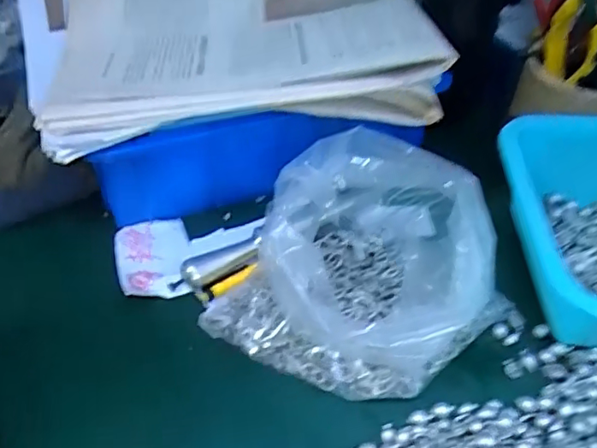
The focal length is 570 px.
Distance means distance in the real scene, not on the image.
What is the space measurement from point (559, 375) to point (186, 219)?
0.942ft

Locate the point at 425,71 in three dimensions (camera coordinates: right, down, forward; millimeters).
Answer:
(86, -104, 390)

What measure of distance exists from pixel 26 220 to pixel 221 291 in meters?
0.164

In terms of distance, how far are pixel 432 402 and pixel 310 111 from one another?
209mm

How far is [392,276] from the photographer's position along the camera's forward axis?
0.378 meters

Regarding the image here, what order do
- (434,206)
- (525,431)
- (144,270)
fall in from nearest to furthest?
(525,431), (434,206), (144,270)

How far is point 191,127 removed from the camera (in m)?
0.397

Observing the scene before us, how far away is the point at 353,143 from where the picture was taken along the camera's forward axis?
381 mm

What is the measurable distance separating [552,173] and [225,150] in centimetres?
25.7

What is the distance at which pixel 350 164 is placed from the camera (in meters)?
0.394

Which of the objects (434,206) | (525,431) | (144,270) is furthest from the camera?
(144,270)

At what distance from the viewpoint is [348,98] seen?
1.287ft

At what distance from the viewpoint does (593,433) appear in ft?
1.075

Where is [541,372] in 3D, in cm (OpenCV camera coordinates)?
(15.4, 9.4, 36.4)

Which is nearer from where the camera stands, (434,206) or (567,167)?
(434,206)

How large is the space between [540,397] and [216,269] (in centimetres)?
22.3

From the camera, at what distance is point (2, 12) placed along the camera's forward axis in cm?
246.4

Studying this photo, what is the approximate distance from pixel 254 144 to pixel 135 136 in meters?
0.086

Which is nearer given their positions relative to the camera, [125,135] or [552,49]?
[125,135]

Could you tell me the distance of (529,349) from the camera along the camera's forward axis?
0.377 meters

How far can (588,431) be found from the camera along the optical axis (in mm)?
330

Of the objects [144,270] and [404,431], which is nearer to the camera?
[404,431]

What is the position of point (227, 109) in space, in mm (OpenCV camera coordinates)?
(-49, -78, 392)
